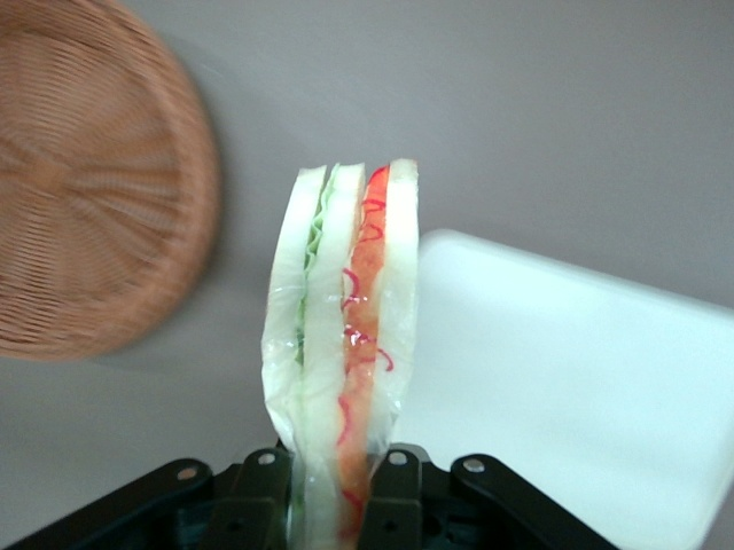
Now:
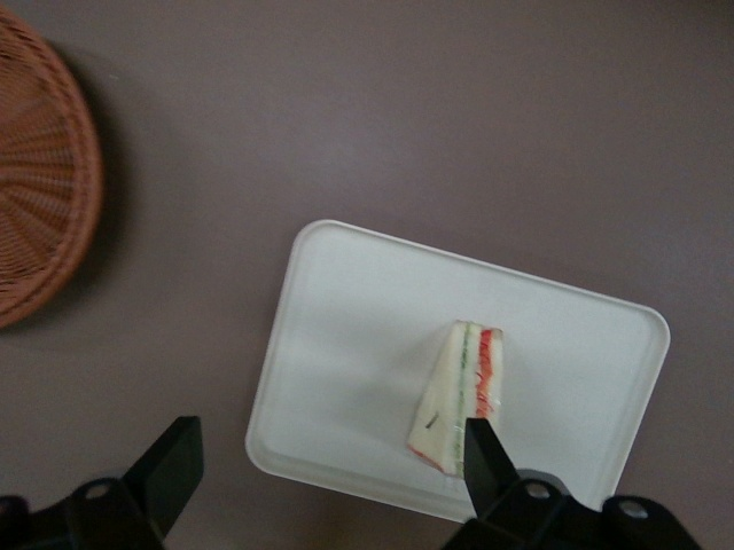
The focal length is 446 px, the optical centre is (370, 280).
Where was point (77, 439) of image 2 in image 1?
[165, 460]
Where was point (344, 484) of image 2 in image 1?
hidden
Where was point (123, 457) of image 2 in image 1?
hidden
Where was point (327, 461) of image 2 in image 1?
hidden
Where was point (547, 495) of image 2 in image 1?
on the gripper
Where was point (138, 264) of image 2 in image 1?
[237, 280]
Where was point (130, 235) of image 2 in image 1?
[229, 249]
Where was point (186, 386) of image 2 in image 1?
hidden
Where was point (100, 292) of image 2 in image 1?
[194, 310]
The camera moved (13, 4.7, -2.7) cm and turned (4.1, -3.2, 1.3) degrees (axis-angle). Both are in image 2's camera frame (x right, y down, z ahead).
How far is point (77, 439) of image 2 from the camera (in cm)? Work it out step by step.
In image 1: (165, 460)
Lens distortion: small
Without the rotation = (165, 460) rotated by (-4.1, 3.2, -1.3) degrees = (193, 498)
Shift in x = 193 − 77 = 116 px
Pixels from centre = 193 − 370 = -177 px
Depth = (focal length × move right − pixels from centre × move ahead) ÷ shift = (446 × 13 − (-177) × (-2.7)) ÷ 116 = (5798 − 477.9) ÷ 116 = 5320.1 ÷ 116 = 45.9 cm
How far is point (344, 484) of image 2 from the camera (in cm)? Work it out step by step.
In image 1: hidden, so can't triangulate
Depth by eye ≈ 45.8 cm
